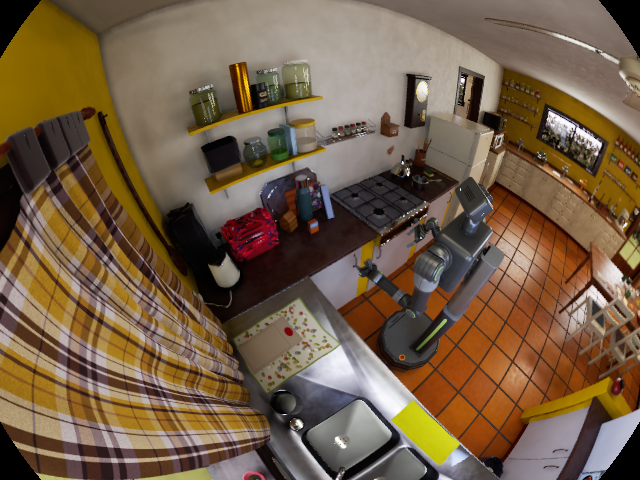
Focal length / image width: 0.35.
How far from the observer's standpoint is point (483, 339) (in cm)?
161.8

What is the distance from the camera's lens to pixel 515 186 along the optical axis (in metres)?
3.099

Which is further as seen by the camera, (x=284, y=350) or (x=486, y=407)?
(x=486, y=407)

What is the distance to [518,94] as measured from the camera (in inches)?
95.33

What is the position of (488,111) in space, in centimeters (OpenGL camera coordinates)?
(297.0, 226.5, -263.8)

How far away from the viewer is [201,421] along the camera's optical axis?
0.970ft

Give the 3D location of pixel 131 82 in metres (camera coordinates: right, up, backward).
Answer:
(-0.893, 0.746, -0.581)

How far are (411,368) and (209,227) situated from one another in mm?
1804

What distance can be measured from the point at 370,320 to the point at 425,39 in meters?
2.747

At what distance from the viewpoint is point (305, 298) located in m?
1.143

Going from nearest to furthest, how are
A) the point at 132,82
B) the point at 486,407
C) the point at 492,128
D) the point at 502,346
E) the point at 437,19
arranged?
the point at 132,82 → the point at 437,19 → the point at 486,407 → the point at 502,346 → the point at 492,128

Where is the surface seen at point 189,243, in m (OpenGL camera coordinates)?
(-0.746, -0.020, -1.118)

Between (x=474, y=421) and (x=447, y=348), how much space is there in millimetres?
780

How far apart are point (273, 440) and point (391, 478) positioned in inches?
23.29

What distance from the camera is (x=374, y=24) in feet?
3.363

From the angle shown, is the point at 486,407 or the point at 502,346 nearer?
the point at 486,407

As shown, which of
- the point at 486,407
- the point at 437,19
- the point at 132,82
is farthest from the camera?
the point at 486,407

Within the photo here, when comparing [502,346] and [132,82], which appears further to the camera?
[502,346]

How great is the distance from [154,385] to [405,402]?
91.7 centimetres

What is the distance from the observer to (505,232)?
2596 millimetres

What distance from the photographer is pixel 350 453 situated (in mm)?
677

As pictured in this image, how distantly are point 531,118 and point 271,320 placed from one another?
5.424 m

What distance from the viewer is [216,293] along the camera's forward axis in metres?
1.186
